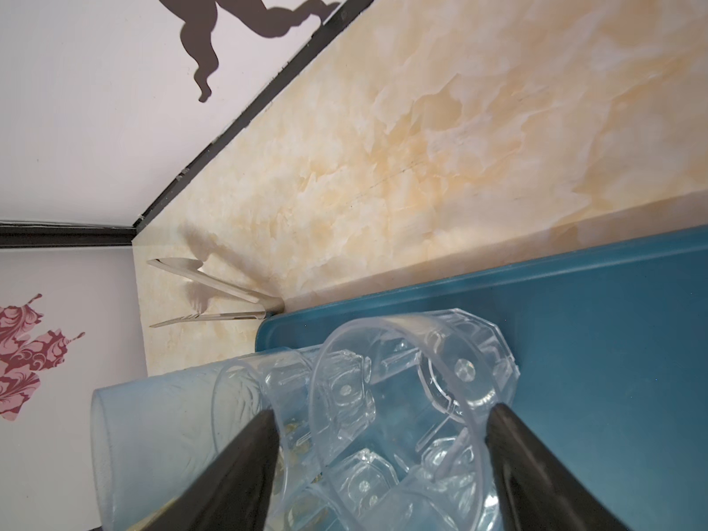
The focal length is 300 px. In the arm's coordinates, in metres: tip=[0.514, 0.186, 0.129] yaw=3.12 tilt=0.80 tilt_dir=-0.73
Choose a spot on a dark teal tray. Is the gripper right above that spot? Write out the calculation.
Dark teal tray: at (660, 334)
Where the gripper would land: (486, 355)
Offset right in the image: about 0.075 m
Offset up in the image: about 0.019 m
Image right, in the arm's axes = (cos(yaw), sin(yaw)) = (cos(3.12), sin(3.12)) = (-1.000, 0.022)
Image up, in the arm's axes = (-sin(yaw), cos(yaw)) = (-0.022, -1.000)
Move = offset right * image right + offset up * image up = 0.075 * (-1.000, 0.022) + 0.019 * (-0.022, -1.000) = (-0.075, -0.017) m
New position = tip + move = (0.514, 0.186) + (-0.075, -0.017) = (0.439, 0.169) m
Distance to move = sqrt((-0.075)^2 + (-0.017)^2) = 0.077 m
Lined up (within 0.02 m)? 0.077 >= 0.02, so no
